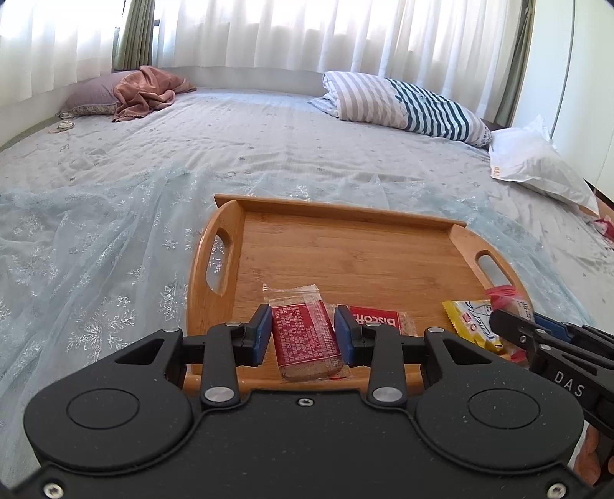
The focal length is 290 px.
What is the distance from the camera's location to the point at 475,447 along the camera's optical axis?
3.8cm

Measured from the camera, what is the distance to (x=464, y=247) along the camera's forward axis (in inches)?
14.41

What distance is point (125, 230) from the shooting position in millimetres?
280

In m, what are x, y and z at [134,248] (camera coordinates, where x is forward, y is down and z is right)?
(0.265, 0.006, -0.182)

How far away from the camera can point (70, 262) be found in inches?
8.89

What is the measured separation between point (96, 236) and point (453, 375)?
34.9cm

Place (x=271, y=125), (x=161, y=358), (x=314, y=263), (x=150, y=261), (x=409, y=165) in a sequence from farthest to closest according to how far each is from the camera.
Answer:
(x=271, y=125) > (x=409, y=165) > (x=314, y=263) > (x=150, y=261) > (x=161, y=358)

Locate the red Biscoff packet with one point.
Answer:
(374, 316)

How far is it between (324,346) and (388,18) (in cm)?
170.9

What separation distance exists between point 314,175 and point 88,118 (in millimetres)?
916

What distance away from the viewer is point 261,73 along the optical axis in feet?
4.488

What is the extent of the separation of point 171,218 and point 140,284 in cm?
11.3

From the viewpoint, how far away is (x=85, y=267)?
22.5 centimetres

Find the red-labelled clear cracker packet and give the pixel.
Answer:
(302,338)

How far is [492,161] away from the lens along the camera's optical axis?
1.002m

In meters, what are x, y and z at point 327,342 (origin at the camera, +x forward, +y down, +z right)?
(0.137, 0.050, 0.010)

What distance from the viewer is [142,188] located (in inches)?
13.82

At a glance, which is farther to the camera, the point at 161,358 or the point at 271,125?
the point at 271,125

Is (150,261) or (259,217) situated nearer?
(150,261)
